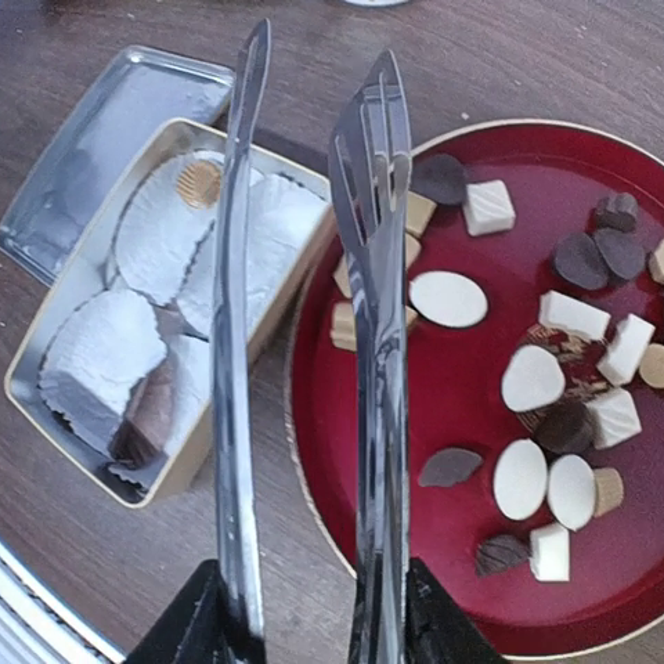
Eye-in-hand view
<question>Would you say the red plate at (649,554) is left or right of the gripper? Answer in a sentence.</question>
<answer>In this image, the red plate at (649,554) sits on the gripper's right.</answer>
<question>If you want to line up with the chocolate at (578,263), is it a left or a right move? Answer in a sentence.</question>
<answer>Relative to the end effector, the chocolate at (578,263) falls on the right.</answer>
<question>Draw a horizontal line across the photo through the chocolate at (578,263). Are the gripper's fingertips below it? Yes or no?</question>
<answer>Yes.</answer>
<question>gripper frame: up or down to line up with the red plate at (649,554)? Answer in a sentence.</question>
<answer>To aim directly at the red plate at (649,554), the end effector must shift, in its own frame, down.</answer>
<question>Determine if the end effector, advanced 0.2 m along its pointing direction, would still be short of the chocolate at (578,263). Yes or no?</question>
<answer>No</answer>
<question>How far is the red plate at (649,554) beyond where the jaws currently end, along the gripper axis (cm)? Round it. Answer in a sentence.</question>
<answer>The approach-axis offset between the TCP and the red plate at (649,554) is 7 cm.</answer>
